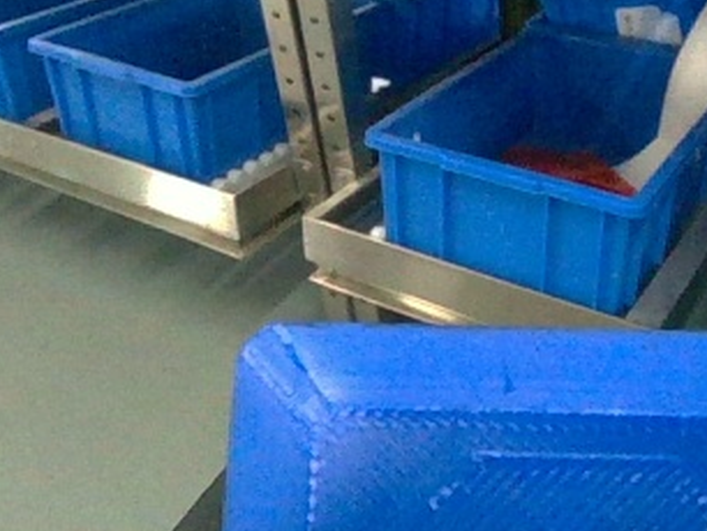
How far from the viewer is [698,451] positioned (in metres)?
0.061

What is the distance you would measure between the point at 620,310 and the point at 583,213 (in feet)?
0.436

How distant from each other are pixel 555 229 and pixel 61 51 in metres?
0.834

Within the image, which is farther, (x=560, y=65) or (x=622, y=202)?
(x=560, y=65)

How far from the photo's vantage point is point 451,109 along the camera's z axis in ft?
4.128

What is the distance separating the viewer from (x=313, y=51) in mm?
1249

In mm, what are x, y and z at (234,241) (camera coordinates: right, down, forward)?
(-173, -36, 1390)

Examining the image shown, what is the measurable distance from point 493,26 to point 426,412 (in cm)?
186.2

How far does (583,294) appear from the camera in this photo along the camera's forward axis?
1061mm

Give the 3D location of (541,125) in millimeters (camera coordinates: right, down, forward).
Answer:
(310, -231, 1504)

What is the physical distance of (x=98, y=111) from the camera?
147.8cm

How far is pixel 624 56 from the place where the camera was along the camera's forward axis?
1.372 meters

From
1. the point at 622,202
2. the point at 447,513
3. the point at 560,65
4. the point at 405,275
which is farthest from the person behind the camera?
the point at 560,65

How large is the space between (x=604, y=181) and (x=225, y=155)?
57.0 centimetres

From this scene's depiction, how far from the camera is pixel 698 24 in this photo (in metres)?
1.287

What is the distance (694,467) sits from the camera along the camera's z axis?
61 mm

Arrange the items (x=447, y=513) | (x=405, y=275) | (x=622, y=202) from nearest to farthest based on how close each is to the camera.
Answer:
(x=447, y=513) → (x=622, y=202) → (x=405, y=275)

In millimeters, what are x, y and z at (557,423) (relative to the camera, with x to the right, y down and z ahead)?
(14, 11, 62)

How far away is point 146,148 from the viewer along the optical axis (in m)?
1.451

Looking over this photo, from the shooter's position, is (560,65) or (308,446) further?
(560,65)

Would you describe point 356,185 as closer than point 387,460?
No
